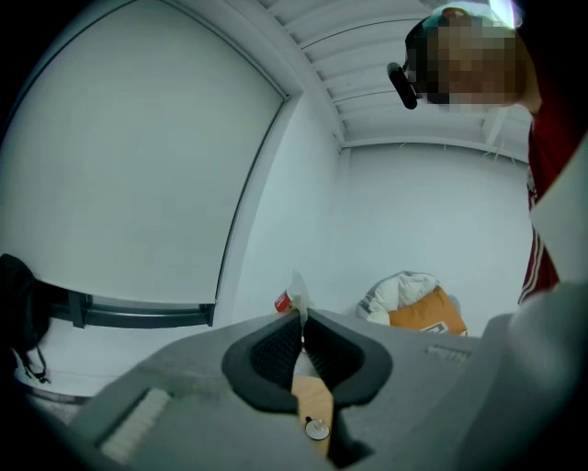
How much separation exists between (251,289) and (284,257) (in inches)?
13.85

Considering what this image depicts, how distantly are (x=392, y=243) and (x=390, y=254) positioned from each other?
4.64 inches

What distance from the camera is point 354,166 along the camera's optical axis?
1.657m

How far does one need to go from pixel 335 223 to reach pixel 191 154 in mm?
1510

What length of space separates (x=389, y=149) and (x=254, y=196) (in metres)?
1.829

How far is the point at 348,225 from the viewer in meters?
1.536

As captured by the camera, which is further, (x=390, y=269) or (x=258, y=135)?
(x=390, y=269)

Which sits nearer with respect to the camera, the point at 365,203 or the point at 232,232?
the point at 232,232

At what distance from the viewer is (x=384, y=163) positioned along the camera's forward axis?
4.763 feet

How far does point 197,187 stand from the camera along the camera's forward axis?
2.257 ft

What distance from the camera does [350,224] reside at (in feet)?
5.018

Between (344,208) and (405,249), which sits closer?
(405,249)

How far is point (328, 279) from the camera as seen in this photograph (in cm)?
150.3

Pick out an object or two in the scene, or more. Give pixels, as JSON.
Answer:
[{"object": "packet", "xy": [295, 295]}]

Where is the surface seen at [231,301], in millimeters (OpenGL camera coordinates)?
(-403, -399, -773)

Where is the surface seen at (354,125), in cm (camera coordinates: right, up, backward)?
(77.6, 148.9, -147.9)

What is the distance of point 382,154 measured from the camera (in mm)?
1481

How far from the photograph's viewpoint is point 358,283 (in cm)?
133.8
